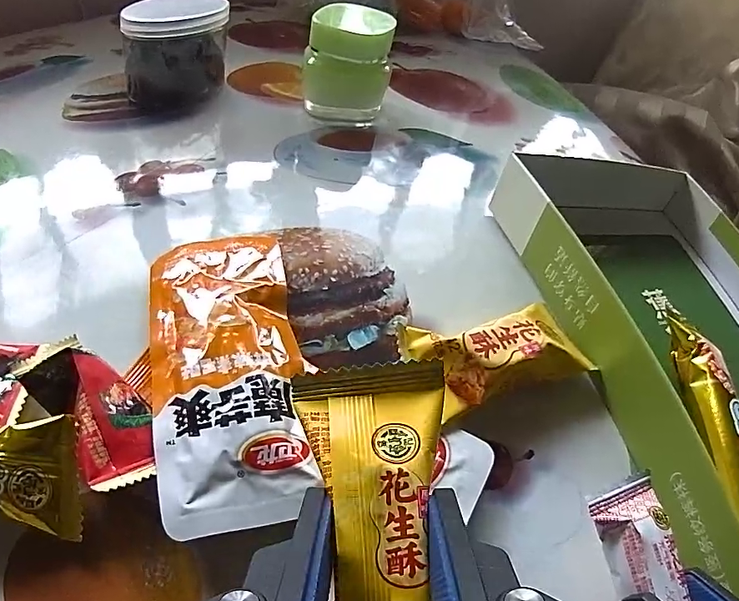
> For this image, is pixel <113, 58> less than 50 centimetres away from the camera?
Yes.
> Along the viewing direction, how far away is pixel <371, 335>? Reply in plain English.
Approximately 19.3 centimetres.
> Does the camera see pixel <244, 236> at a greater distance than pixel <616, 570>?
Yes.
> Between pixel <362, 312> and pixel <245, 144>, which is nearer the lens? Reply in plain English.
That would be pixel <362, 312>.
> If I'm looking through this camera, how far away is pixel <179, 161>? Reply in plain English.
The depth is 25.1 centimetres.
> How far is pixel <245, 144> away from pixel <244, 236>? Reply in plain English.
8.4 centimetres
